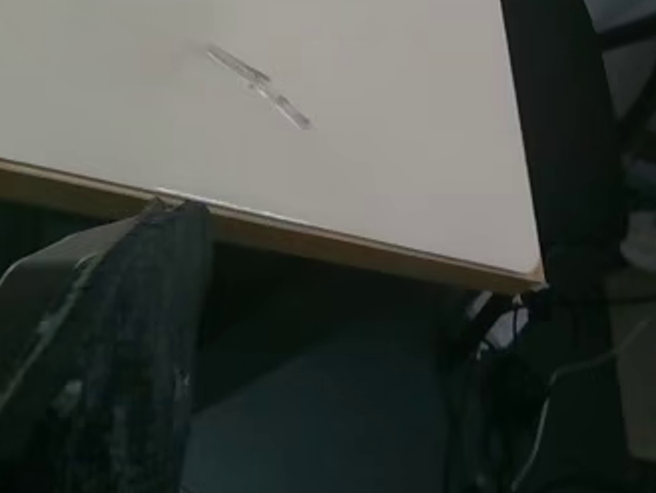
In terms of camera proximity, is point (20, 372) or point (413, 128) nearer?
point (20, 372)

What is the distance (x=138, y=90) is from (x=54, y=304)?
17.0 centimetres

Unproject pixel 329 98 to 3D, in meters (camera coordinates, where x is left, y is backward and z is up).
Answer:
(-0.001, -0.268, 0.051)

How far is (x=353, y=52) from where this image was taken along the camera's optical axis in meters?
0.282

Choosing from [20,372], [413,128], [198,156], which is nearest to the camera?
[20,372]

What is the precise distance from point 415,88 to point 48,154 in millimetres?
136

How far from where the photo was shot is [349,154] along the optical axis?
10.40 inches

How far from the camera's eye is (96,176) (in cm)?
21.9

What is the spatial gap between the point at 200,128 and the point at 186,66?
0.069 feet

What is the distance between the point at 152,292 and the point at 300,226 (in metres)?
0.164

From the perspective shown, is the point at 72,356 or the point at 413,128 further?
the point at 413,128

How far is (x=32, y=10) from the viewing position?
21.9 cm

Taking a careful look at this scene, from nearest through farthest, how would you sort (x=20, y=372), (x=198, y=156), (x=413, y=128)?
(x=20, y=372), (x=198, y=156), (x=413, y=128)

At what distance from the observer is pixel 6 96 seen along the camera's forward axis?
0.690 ft

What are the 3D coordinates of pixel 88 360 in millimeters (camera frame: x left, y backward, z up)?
(19, -68, -9)

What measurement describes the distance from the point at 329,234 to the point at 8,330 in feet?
0.605

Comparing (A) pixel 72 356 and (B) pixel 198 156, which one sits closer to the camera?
(A) pixel 72 356

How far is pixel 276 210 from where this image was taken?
243 millimetres

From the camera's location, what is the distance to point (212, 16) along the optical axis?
253 millimetres

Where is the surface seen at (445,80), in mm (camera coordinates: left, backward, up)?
(-46, -304, 65)

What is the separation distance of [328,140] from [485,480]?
3.383 ft

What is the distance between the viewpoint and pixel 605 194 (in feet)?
2.807

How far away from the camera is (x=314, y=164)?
256mm
